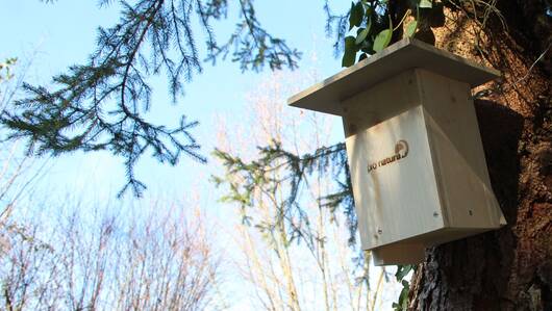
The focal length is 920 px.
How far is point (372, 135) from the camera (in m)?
1.254
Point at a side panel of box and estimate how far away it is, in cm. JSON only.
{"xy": [458, 153], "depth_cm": 121.1}
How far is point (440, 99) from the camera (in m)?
1.221
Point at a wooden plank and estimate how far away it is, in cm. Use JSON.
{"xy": [387, 70], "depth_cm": 121.3}
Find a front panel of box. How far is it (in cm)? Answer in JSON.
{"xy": [394, 180], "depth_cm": 121.0}
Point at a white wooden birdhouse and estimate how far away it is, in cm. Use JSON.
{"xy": [411, 149], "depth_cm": 119.0}
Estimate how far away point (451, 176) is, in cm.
118.2
